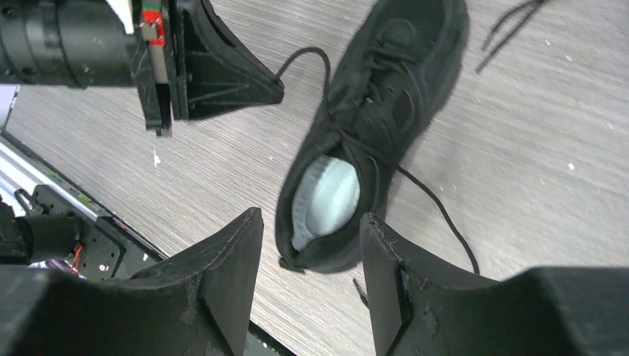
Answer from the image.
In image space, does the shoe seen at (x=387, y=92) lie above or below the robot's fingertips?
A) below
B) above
B) above
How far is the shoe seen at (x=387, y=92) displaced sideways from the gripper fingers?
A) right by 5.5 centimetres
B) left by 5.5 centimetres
A) right by 5.5 centimetres
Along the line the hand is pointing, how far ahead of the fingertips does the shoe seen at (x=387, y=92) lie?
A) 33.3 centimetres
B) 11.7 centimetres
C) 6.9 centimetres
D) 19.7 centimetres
B) 11.7 centimetres
